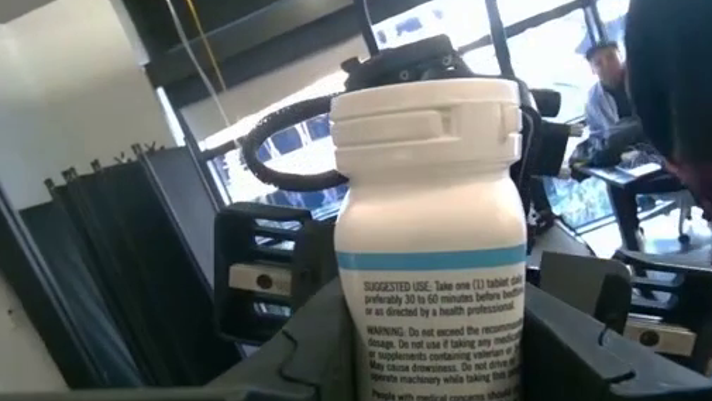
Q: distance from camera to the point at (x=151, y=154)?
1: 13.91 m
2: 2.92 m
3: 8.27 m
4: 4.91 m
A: 2
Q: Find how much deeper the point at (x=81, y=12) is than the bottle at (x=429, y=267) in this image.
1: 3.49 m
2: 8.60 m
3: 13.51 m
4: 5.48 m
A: 1
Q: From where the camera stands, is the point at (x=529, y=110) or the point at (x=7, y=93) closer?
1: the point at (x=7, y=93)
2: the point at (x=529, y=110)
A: 2
